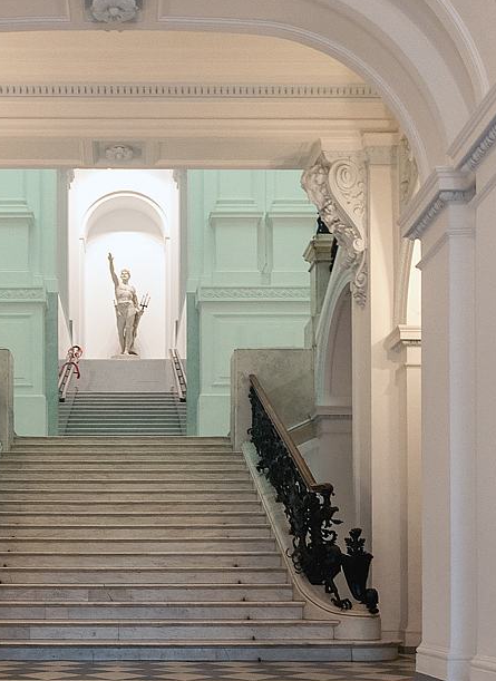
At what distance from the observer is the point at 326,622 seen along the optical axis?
41.3 ft

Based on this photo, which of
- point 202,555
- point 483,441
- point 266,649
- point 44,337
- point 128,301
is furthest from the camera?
point 128,301

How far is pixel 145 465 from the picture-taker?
17.8 meters

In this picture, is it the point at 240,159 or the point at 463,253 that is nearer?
the point at 463,253

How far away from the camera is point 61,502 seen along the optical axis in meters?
16.3

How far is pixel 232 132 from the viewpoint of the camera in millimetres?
13980

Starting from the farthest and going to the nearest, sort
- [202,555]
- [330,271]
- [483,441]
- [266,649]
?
[330,271]
[202,555]
[266,649]
[483,441]

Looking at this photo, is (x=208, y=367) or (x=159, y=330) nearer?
(x=208, y=367)

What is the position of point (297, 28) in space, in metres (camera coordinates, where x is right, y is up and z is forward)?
(0.27, 1.71, 10.19)

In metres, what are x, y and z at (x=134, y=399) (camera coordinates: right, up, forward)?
(-1.59, -0.82, 26.16)

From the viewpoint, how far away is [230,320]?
23.9m

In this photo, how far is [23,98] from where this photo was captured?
1345 centimetres

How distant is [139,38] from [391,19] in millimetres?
4092

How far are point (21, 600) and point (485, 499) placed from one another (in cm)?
593

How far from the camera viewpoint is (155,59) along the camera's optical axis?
13.2 meters

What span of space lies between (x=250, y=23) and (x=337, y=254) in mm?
6725

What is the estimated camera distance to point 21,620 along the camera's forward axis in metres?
12.7

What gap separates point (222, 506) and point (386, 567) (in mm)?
2585

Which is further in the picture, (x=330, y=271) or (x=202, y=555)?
(x=330, y=271)

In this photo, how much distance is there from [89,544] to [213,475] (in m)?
2.60

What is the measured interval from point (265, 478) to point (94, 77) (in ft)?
15.6

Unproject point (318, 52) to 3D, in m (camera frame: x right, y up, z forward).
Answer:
(0.50, 2.03, 13.19)

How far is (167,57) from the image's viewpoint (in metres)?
13.1
